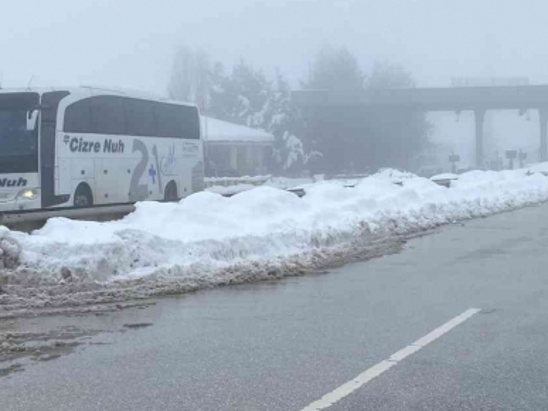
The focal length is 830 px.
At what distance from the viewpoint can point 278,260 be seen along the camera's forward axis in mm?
13620

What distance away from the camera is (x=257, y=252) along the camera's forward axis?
14015 millimetres

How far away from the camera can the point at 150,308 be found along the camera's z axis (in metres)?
9.73

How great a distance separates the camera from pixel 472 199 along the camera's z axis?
26296mm

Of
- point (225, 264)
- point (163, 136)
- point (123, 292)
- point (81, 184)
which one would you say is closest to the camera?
point (123, 292)

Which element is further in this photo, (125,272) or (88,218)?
(88,218)

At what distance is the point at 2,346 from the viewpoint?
297 inches

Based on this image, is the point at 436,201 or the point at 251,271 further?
the point at 436,201

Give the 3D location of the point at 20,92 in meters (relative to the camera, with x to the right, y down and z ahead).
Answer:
(-6.46, -2.87, 21.09)

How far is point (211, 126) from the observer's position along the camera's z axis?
74573 mm

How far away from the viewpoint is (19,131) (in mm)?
20807

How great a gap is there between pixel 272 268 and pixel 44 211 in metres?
10.0

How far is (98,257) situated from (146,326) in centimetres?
360

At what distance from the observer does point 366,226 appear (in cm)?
1859

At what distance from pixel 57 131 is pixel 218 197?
249 inches

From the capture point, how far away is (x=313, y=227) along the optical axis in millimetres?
16332

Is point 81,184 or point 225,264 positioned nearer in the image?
point 225,264

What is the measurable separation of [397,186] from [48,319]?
59.7 feet

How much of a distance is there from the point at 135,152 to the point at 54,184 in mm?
4722

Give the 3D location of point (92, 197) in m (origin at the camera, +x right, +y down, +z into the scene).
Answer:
(-5.00, -0.22, 22.90)

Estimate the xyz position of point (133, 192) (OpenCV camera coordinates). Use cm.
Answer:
(-427, -41, 2529)

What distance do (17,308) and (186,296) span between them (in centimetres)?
209

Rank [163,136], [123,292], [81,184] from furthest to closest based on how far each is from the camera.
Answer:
[163,136] > [81,184] > [123,292]
